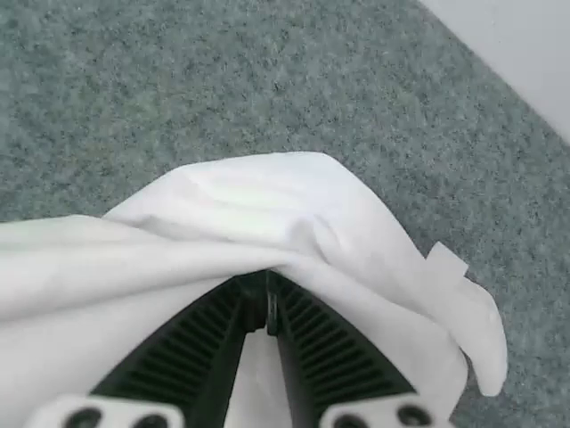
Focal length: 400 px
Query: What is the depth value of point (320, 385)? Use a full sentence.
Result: Judging by eye, point (320, 385) is 3.3 in from the camera.
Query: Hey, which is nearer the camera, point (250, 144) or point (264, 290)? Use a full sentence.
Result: Comparing point (250, 144) and point (264, 290), the smaller distance from the camera belongs to point (264, 290).
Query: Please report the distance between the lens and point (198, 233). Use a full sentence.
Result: The z-distance from the camera to point (198, 233) is 5.8 in.
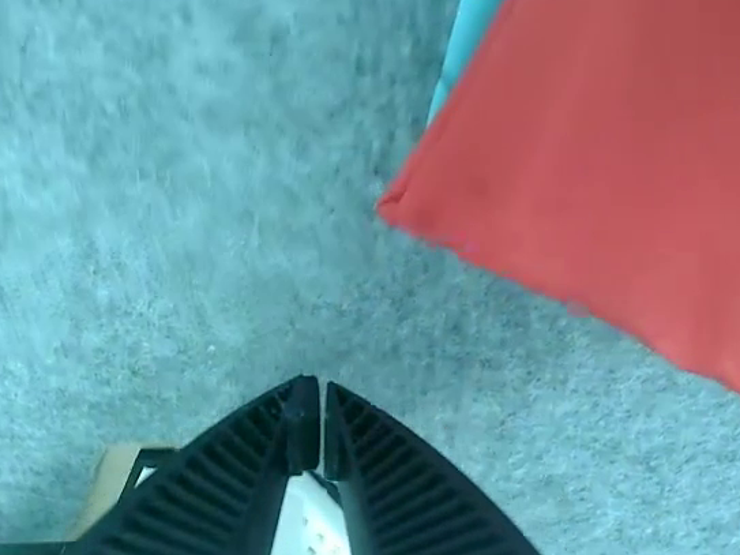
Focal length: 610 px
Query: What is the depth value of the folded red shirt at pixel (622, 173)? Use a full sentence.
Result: Judging by eye, the folded red shirt at pixel (622, 173) is 5.9 in from the camera.
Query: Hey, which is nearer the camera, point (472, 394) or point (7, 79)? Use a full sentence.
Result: Comparing point (472, 394) and point (7, 79), the smaller distance from the camera belongs to point (7, 79).
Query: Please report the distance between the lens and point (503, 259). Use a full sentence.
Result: The z-distance from the camera to point (503, 259) is 6.2 in.
